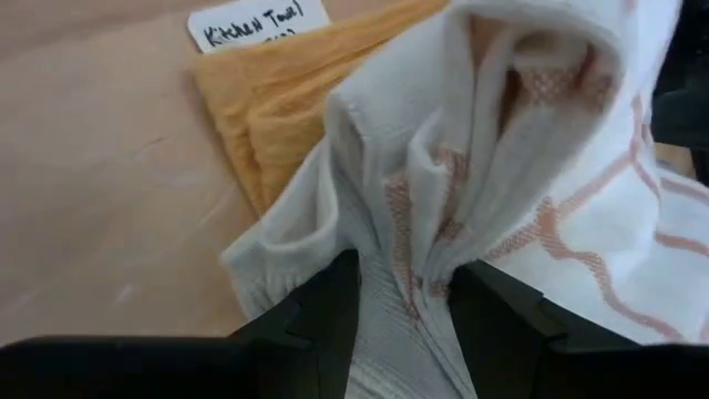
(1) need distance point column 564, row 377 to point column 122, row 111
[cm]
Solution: 10.4 cm.
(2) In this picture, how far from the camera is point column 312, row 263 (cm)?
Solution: 9.7 cm.
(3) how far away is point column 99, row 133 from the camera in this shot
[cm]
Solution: 8.2 cm.
